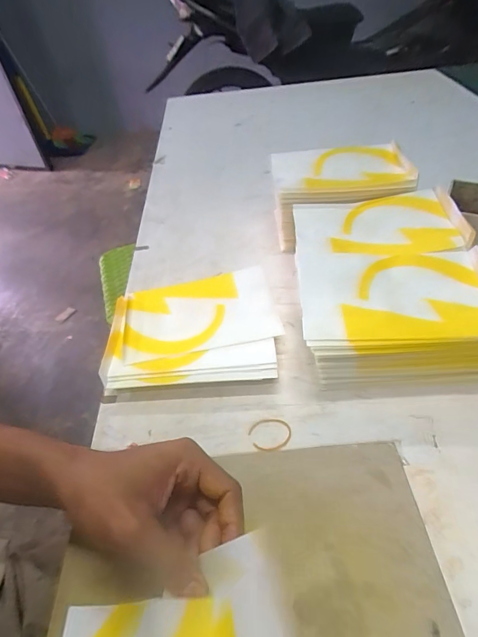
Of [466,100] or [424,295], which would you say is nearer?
[424,295]

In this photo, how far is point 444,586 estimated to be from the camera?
266 millimetres

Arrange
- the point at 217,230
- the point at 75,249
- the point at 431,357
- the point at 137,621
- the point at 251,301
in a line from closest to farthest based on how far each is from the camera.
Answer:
the point at 137,621 < the point at 431,357 < the point at 251,301 < the point at 217,230 < the point at 75,249

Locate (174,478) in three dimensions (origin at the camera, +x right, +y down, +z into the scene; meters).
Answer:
(-0.043, 0.106, 0.250)

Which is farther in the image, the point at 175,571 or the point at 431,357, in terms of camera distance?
the point at 431,357

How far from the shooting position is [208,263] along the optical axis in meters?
0.573

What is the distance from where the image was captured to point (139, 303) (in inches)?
18.13

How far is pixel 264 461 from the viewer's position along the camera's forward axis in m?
0.340

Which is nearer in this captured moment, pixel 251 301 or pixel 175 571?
pixel 175 571

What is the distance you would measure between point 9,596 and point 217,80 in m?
2.153

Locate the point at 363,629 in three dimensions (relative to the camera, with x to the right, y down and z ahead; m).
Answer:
(0.084, 0.211, 0.256)

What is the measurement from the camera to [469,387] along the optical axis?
37.5 cm

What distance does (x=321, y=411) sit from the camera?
372mm

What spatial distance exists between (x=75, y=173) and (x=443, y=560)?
2644mm

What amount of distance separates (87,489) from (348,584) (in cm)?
19.6

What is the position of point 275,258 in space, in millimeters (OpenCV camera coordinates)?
(53, -87, 546)

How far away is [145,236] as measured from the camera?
606mm

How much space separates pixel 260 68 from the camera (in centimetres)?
182.1

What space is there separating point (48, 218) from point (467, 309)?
7.090ft

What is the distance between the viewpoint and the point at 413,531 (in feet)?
0.960

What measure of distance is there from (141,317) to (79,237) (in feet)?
5.619

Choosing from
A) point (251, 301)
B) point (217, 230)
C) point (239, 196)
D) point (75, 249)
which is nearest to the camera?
point (251, 301)

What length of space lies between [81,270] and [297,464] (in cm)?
154.7
